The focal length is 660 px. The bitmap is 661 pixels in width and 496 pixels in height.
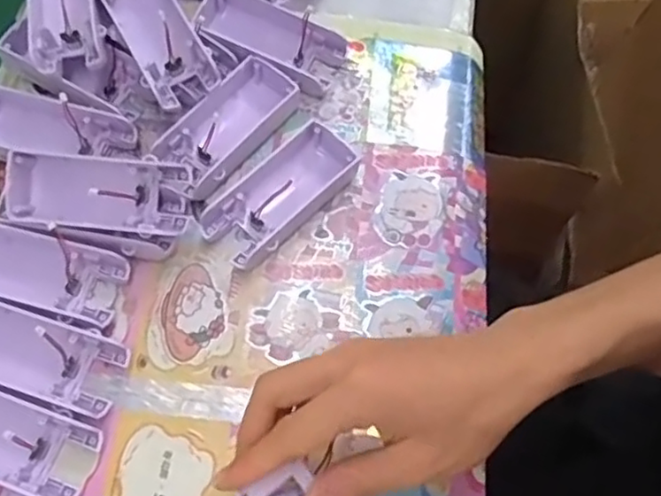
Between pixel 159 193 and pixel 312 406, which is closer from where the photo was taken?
pixel 312 406

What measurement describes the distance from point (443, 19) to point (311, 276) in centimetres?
23.8

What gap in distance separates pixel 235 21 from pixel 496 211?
44.8 centimetres

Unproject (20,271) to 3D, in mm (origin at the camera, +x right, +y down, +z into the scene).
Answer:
(-197, 15, 416)

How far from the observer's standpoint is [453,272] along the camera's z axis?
1.438 ft

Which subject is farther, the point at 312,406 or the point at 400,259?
the point at 400,259

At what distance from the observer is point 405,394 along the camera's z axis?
28.6cm

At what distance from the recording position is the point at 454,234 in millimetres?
449

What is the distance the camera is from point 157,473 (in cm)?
37.7

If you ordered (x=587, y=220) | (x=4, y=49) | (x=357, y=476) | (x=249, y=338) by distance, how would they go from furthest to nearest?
(x=587, y=220) > (x=4, y=49) > (x=249, y=338) > (x=357, y=476)

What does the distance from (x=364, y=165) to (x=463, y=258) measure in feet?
0.307

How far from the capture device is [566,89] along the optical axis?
2.622 feet

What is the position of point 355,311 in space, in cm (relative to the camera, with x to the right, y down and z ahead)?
(1.6, 4.1, 42.2)

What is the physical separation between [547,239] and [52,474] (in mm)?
674

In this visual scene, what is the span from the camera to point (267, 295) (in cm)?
42.3

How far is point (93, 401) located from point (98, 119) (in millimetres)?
187

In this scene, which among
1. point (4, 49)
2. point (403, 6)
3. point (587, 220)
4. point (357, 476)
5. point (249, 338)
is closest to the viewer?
point (357, 476)

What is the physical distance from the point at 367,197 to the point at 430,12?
0.173 meters

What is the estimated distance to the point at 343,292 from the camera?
0.425 m

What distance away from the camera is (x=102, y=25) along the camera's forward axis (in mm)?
439

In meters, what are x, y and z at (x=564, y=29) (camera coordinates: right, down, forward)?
(0.290, -0.269, 0.813)

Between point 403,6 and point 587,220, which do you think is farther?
point 587,220

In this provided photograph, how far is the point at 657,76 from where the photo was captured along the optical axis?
2.217ft
